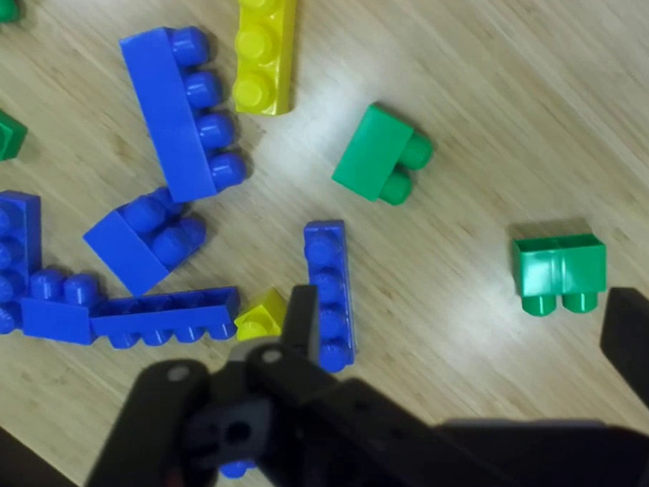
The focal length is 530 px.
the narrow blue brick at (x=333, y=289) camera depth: 43.4 centimetres
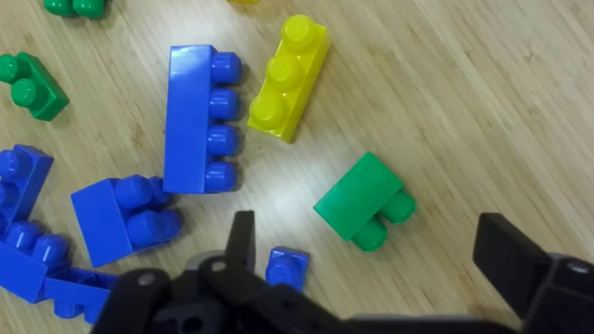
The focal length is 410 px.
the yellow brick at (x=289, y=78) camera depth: 31.0 centimetres
